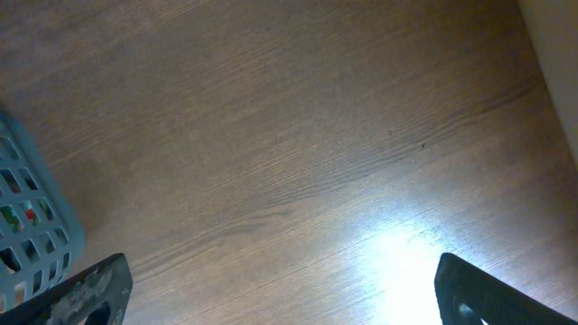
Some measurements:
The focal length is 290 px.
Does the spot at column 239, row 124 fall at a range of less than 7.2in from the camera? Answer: no
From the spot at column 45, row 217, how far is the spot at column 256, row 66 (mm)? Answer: Around 281mm, point to point.
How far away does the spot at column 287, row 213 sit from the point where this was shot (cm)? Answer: It's roughly 37cm from the lens.
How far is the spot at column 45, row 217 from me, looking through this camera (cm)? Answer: It's 30cm away.
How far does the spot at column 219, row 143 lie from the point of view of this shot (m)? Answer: Around 0.36m.
